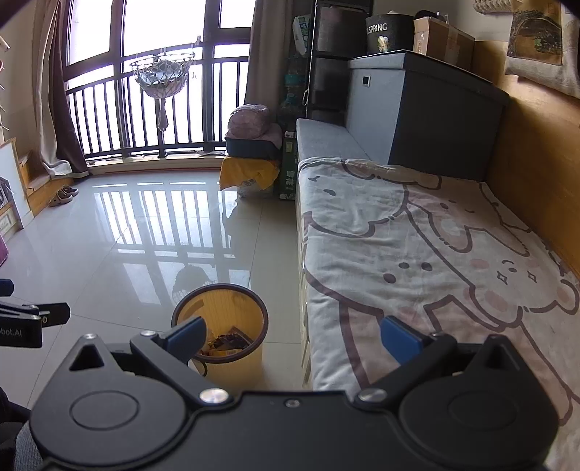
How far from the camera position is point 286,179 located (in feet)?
5.400

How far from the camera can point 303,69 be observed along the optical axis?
1.594 metres

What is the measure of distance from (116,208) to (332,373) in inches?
73.47

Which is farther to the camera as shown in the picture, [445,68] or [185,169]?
[185,169]

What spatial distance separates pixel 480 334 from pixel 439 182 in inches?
20.61

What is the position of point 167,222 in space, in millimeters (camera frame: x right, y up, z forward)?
(-717, 86, 1475)

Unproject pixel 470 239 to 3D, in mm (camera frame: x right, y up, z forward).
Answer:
(374, -4, 473)

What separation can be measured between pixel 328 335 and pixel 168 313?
85.7 cm

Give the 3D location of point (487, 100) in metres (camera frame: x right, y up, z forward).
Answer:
(0.563, 0.403, 0.557)

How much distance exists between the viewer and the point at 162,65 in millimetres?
1312

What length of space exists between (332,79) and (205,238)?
3.468 feet

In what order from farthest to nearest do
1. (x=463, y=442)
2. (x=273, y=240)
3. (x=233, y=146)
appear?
(x=233, y=146), (x=273, y=240), (x=463, y=442)

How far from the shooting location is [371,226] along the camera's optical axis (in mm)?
478

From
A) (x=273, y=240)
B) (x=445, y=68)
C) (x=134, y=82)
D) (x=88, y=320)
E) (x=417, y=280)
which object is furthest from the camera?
(x=134, y=82)

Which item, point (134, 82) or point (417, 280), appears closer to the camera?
point (417, 280)

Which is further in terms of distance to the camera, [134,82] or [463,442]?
[134,82]

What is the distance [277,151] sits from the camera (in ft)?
5.070

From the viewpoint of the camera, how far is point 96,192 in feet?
5.973

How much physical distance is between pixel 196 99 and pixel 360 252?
6.809 ft

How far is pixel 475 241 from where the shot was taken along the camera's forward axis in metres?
0.472

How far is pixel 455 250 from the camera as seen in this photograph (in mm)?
440

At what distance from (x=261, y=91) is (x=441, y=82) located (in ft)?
4.797

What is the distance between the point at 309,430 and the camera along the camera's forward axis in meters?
0.044
